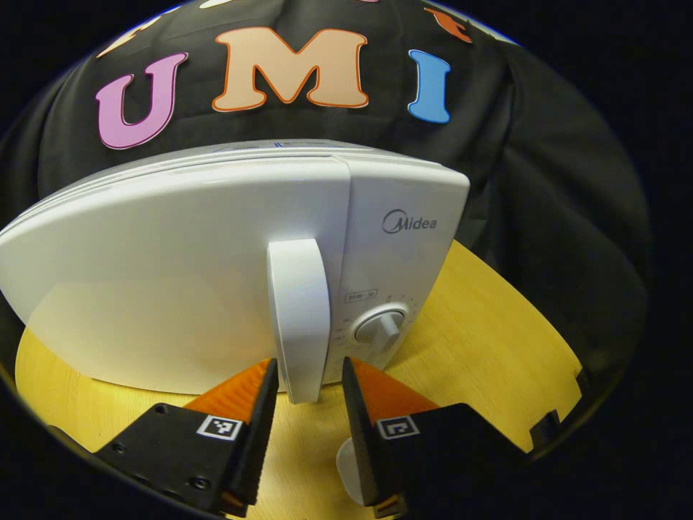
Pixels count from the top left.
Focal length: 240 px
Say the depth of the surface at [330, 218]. about 90 mm
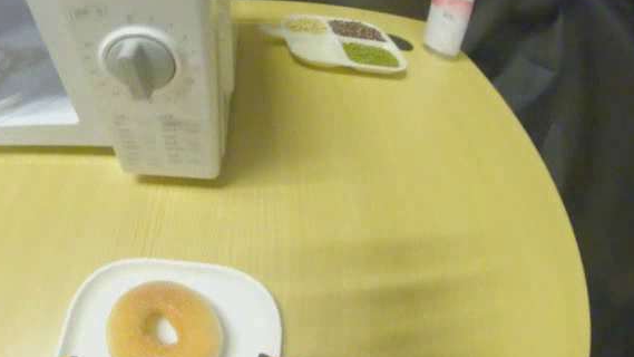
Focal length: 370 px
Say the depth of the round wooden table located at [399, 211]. about 295 mm
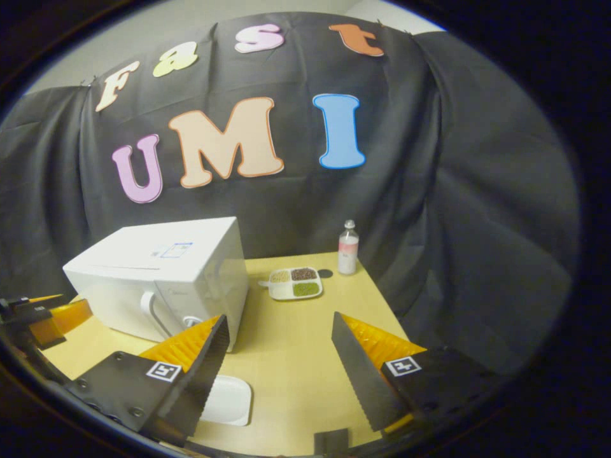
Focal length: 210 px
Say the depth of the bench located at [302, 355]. about 346 mm
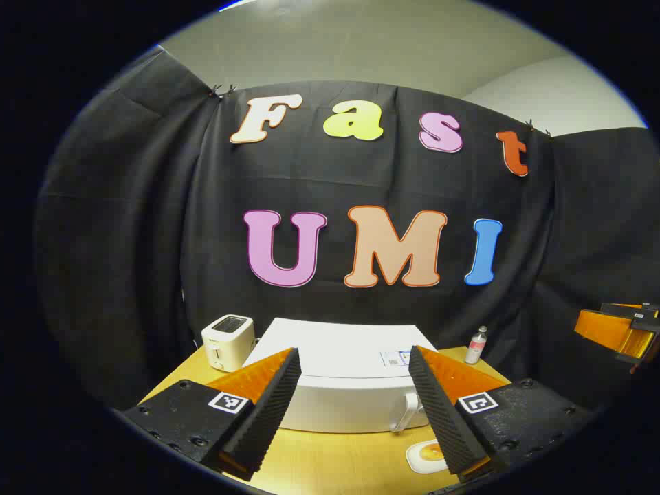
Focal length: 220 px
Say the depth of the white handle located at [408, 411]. about 252 mm
